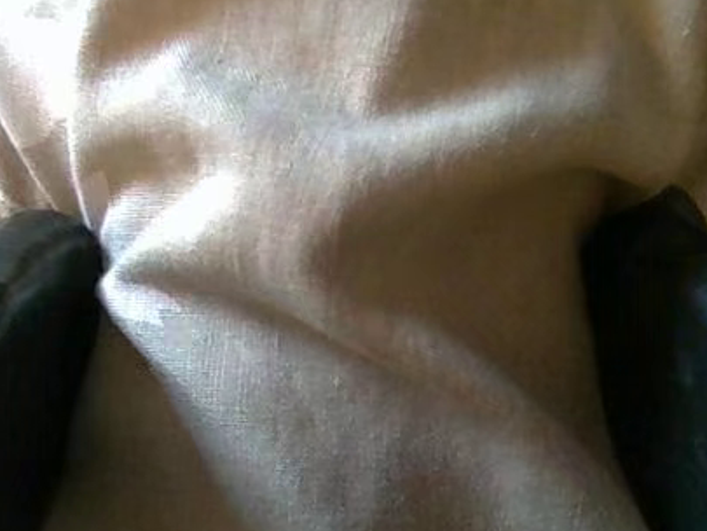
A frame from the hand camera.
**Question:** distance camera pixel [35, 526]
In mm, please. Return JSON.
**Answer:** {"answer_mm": 72}

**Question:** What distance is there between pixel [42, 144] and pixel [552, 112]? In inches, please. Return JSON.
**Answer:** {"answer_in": 2.4}

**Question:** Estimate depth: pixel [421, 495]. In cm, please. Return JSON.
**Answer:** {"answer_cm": 7.3}

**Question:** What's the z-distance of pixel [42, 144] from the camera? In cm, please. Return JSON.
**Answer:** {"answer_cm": 8.6}

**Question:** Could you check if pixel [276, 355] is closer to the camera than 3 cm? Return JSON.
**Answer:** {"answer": false}

